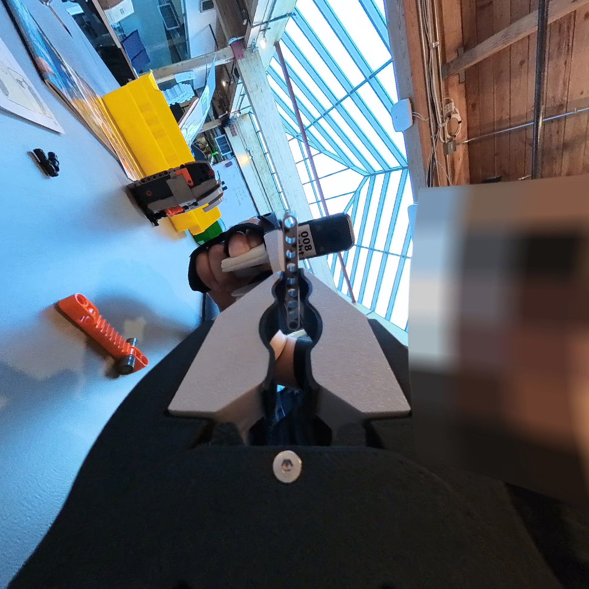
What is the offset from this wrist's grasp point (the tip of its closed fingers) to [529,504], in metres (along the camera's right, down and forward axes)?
(0.216, 0.207, 0.074)

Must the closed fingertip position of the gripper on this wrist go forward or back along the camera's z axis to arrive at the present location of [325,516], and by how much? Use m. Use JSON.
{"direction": "back", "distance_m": 0.109}

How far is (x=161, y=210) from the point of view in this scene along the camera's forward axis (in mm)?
363

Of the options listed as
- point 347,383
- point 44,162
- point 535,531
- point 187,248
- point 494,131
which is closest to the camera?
point 347,383

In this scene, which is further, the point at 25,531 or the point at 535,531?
the point at 535,531

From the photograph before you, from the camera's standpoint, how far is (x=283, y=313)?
14.0 cm

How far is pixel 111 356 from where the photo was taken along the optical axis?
13.4 centimetres

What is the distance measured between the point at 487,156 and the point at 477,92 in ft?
1.879

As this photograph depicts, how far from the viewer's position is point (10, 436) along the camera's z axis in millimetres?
73

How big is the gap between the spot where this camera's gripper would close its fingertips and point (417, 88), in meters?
2.998

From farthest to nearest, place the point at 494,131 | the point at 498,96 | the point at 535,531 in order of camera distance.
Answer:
the point at 494,131 > the point at 498,96 > the point at 535,531

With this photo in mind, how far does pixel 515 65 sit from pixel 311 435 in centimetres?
312.8

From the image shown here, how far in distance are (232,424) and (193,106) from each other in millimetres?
1498

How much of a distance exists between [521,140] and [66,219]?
318.3 cm

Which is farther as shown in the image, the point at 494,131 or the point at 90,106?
the point at 494,131

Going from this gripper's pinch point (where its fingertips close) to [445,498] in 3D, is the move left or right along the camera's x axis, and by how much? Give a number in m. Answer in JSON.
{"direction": "right", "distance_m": 0.029}

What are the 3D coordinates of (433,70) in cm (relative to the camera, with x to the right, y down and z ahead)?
(121.1, -195.9, 216.1)

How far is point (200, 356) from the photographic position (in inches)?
3.14

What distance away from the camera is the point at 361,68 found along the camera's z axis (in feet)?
13.897

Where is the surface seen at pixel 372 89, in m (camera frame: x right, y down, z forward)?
(1.364, -3.563, 4.300)

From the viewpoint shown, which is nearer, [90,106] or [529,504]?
[529,504]

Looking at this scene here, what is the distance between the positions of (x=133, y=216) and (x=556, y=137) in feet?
9.895

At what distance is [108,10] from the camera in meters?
2.057

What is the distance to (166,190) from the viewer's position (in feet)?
1.127

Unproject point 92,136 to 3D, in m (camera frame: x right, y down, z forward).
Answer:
(-0.236, -0.185, 0.289)

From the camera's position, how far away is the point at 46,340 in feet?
0.330

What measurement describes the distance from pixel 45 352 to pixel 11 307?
0.020 meters
